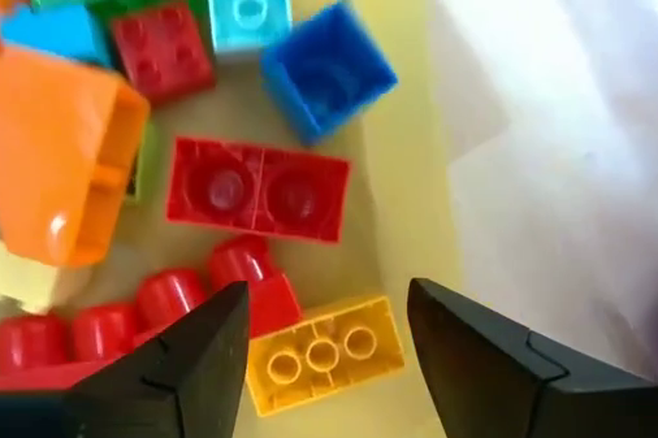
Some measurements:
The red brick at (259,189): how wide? 1.2 inches
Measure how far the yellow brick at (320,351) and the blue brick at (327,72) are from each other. 4.3 inches
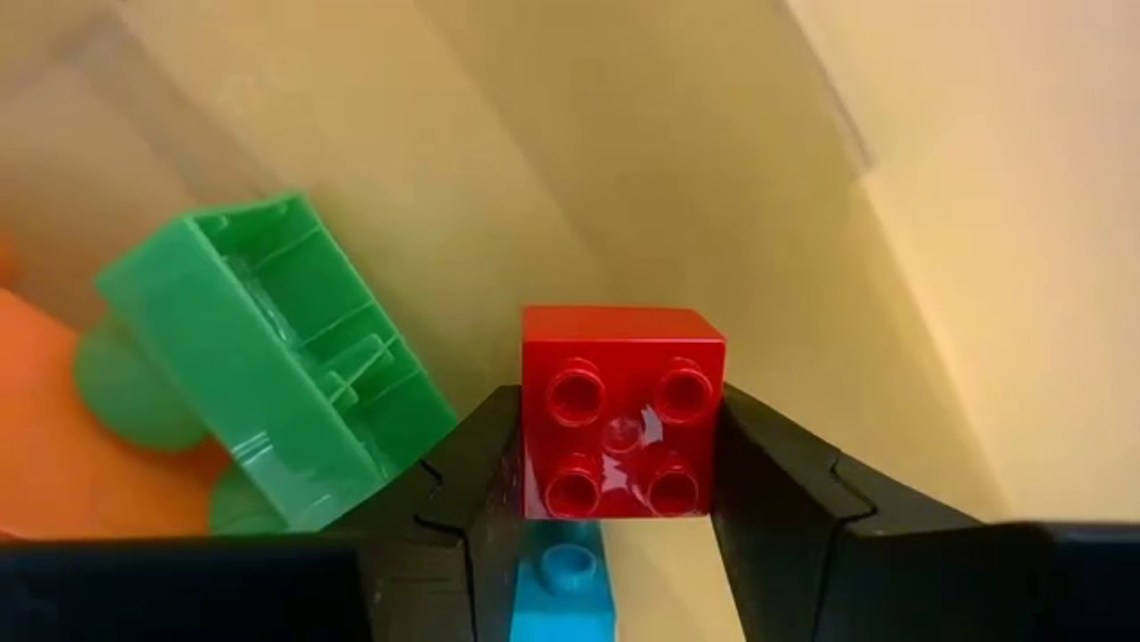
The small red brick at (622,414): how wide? 1.2 inches
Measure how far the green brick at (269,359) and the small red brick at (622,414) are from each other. 2.1 inches
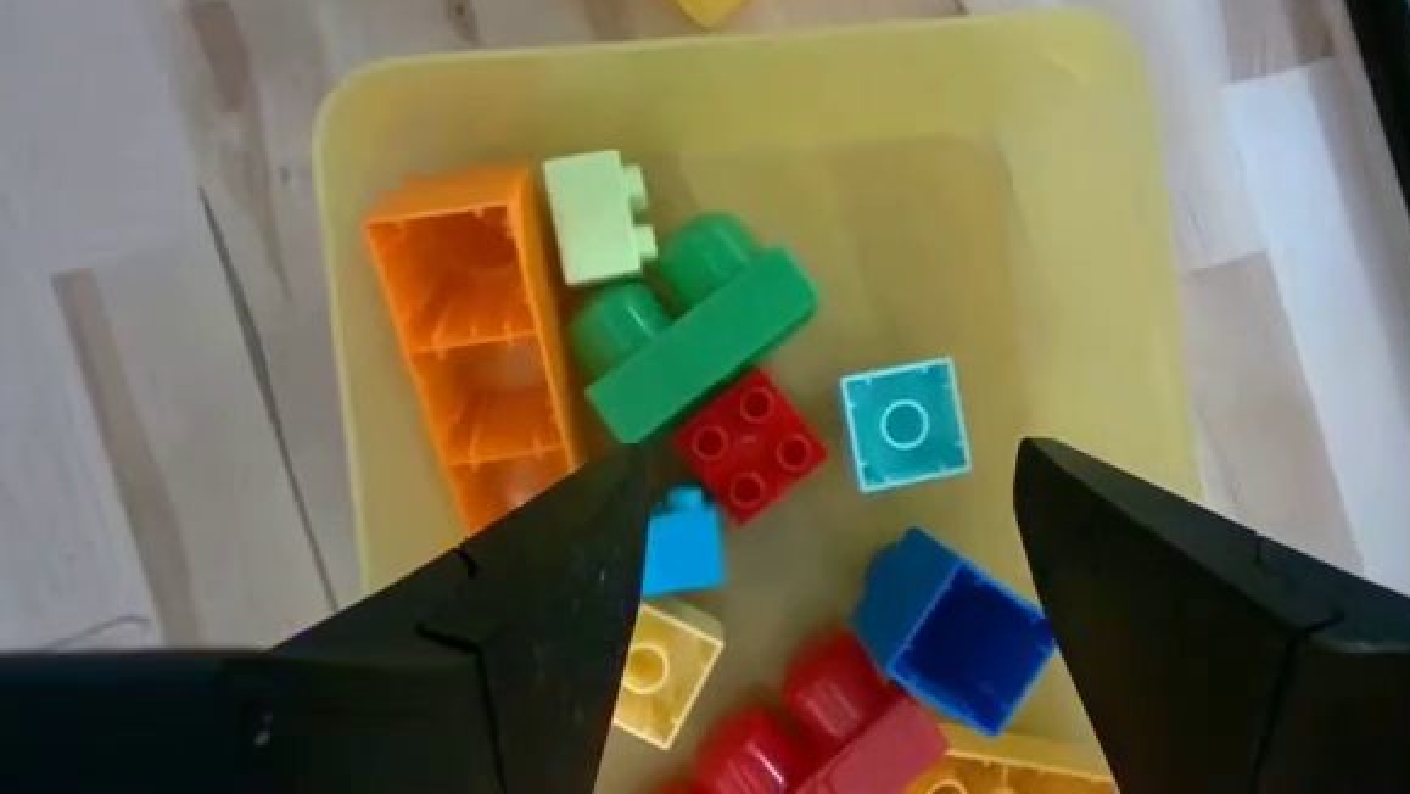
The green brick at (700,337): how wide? 0.8 inches
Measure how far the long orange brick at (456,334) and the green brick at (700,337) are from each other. 2.3 inches
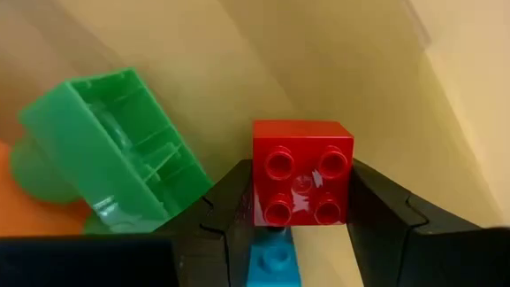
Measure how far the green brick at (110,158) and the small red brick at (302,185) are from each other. 2.2 inches
